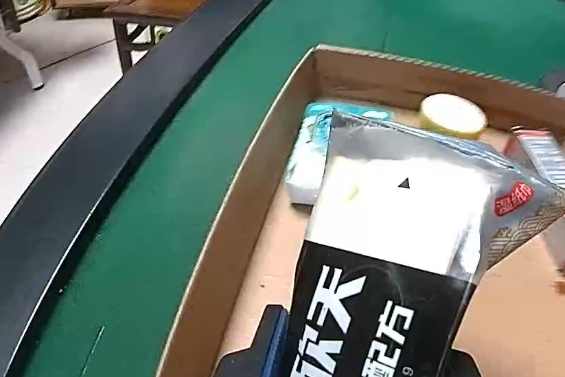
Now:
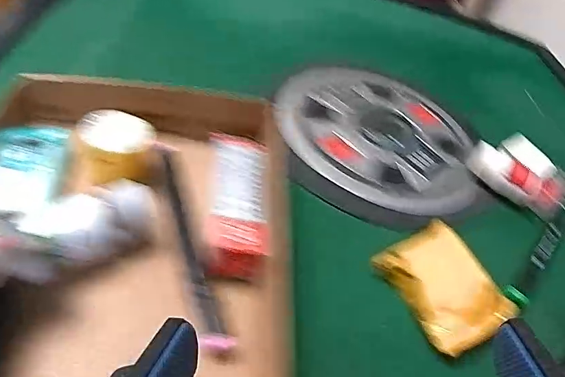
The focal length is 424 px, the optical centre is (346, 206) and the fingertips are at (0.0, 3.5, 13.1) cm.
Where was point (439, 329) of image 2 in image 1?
out of view
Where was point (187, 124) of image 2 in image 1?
[492, 113]
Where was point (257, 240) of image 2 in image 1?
out of view
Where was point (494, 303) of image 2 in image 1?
out of view
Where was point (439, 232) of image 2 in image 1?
out of view
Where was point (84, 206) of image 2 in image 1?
[477, 180]
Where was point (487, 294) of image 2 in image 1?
out of view
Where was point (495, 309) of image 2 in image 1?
out of view
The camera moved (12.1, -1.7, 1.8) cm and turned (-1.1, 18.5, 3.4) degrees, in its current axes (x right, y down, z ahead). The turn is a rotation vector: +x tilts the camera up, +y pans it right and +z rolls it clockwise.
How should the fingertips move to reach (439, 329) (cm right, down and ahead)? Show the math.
In image 1: out of view, so can't triangulate
Estimated depth ≈ 23.7 cm
Right of the camera ≈ 5.4 cm
Down from the camera ≈ 7.2 cm
Offset = (right, down, depth) - fingertips = (5.4, 7.2, 23.7) - (0.0, 3.5, 13.1) = (5.4, 3.7, 10.6) cm
Between the fingers? no
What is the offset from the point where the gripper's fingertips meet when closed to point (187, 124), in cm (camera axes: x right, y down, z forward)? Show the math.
In image 1: (492, 113)
Lens distortion: too large to triangulate
Estimated depth ≈ 29.0 cm
Right of the camera ≈ -11.7 cm
Down from the camera ≈ -6.0 cm
Offset = (right, down, depth) - fingertips = (-11.7, -6.0, 29.0) - (0.0, 3.5, 13.1) = (-11.7, -9.5, 15.9) cm
Between the fingers? no
